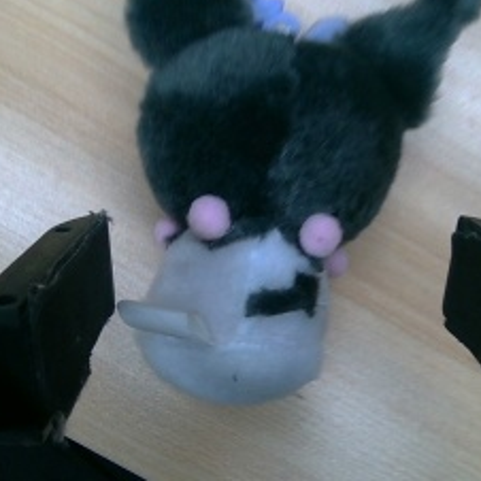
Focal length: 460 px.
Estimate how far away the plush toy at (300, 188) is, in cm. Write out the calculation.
Actual span ≈ 8.6 cm
Endpoints: (295, 390), (305, 34)
Apparent span = √((305 − 295)² + (390 − 34)²) = 356 px
Depth = focal length × actual span / apparent span = 460 × 8.6 / 356 = 11.1 cm
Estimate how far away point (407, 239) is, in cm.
15.6
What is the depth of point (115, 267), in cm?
15.7
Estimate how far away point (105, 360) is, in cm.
16.0
